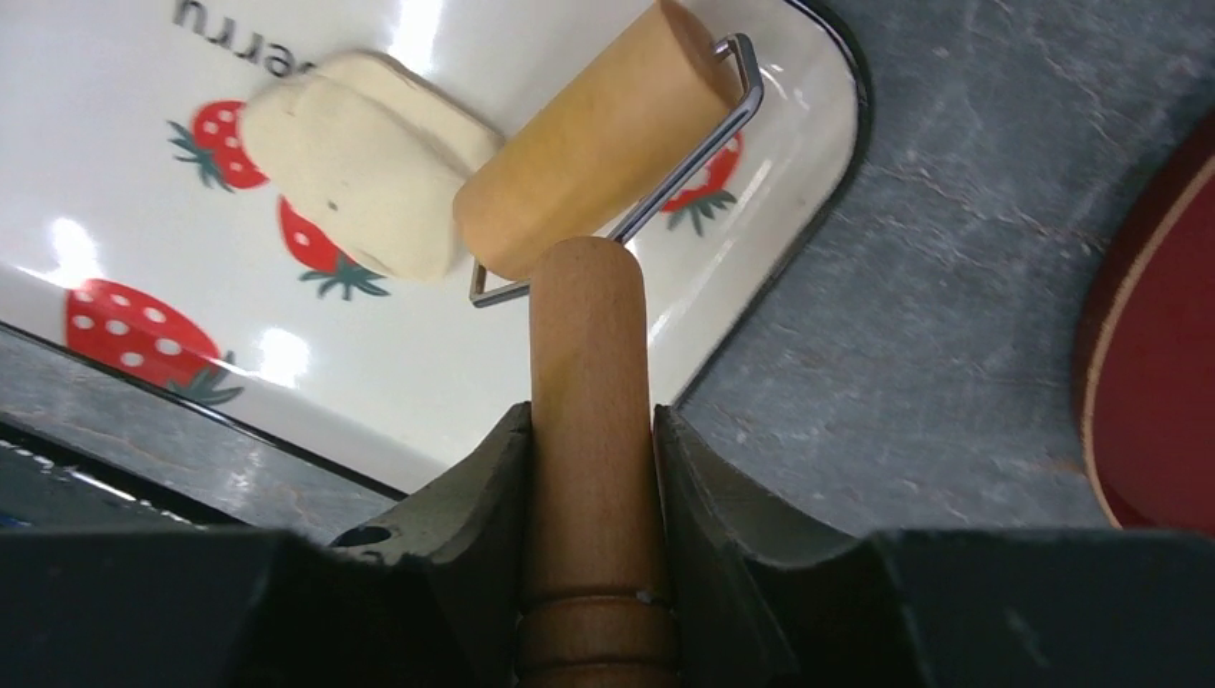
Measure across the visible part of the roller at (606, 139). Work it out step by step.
True span ≈ 9.5 cm
Endpoints: (480, 260), (713, 39)
Span in pixels = √((713 − 480)² + (260 − 39)²) = 321 px
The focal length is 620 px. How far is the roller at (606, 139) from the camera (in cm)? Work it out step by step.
Depth = focal length × true span ÷ span in pixels = 620 × 9.5 ÷ 321 = 18.3 cm
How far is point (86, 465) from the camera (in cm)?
32.6
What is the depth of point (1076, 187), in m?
0.222
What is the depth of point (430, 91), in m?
0.220
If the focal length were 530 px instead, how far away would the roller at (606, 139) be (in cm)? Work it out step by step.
Depth = focal length × true span ÷ span in pixels = 530 × 9.5 ÷ 321 = 15.7 cm
